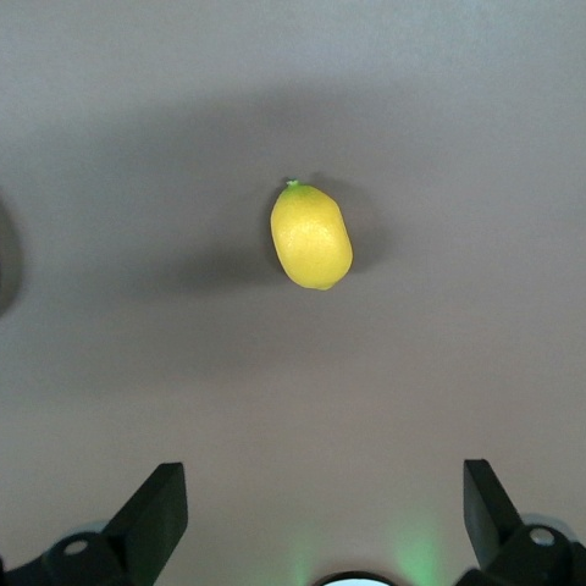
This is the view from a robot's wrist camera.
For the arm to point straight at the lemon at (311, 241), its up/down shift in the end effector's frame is 3.0in up.
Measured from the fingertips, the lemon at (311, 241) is 8.8in away.
